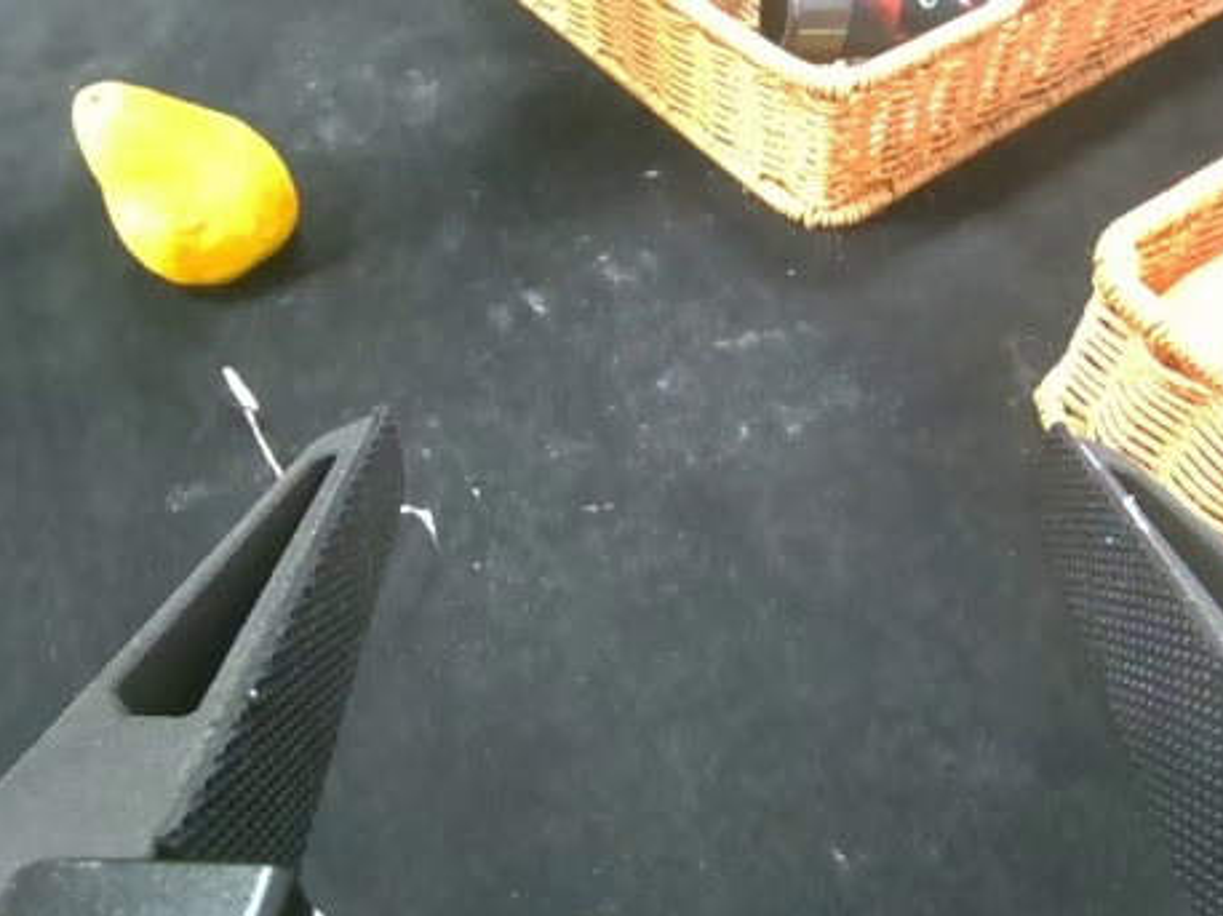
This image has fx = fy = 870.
Question: Hey, how wide's the bumpy yellow fruit seen at 190,174?
Answer: 67 mm

